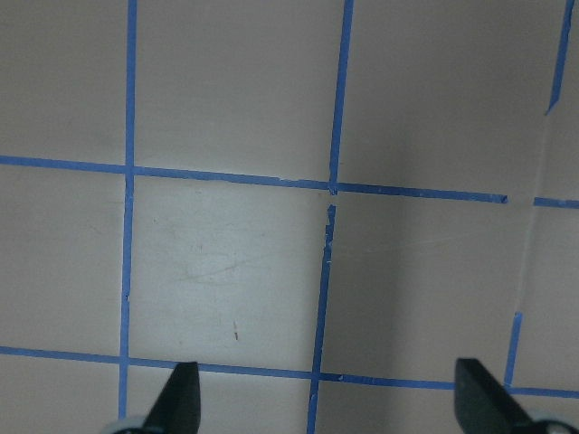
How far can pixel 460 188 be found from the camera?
1.588ft

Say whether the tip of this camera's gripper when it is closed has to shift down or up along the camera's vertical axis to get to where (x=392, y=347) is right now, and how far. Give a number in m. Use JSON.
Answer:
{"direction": "down", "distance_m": 0.102}

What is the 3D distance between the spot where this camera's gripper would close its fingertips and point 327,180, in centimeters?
33.7

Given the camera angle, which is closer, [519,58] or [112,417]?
[519,58]

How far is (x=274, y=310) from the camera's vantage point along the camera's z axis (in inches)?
19.83

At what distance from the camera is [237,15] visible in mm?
455

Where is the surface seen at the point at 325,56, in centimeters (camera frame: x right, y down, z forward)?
(3.5, -17.6, 46.1)

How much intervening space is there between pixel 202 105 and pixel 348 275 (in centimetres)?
25.9

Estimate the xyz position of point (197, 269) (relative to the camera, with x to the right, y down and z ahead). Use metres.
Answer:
(-0.114, 0.064, 0.497)

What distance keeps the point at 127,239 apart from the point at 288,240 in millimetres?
189

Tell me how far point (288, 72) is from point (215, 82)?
0.081 m

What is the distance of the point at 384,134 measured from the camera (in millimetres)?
474

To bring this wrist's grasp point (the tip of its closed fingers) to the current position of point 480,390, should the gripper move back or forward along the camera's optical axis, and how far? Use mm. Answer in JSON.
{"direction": "back", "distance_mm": 36}

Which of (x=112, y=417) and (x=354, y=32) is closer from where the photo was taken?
(x=354, y=32)

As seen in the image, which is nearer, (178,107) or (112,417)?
(178,107)

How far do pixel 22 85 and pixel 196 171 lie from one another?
0.215 metres

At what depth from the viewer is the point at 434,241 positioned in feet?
1.617

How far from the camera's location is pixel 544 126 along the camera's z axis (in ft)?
1.552

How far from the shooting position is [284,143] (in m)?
0.475

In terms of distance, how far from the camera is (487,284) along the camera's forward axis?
0.500 meters

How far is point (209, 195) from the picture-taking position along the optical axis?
48.4cm

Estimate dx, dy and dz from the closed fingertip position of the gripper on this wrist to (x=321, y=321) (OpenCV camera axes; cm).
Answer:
(2.2, 6.9, 34.5)

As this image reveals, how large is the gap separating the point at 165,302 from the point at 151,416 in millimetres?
409

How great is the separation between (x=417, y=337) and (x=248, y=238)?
0.239 m

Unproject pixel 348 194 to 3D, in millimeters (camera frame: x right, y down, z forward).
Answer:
(64, -25, 484)
